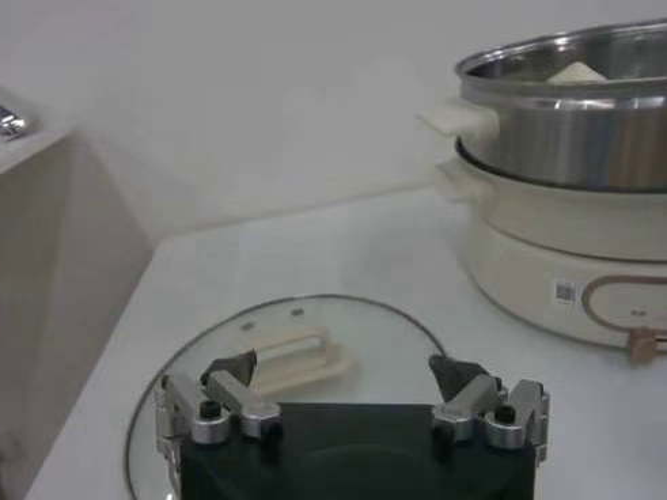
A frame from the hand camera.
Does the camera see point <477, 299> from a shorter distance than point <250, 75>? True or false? True.
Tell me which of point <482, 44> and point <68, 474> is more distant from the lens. Point <482, 44>.
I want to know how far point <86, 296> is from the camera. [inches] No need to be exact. 30 inches.
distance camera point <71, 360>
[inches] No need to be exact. 32 inches.
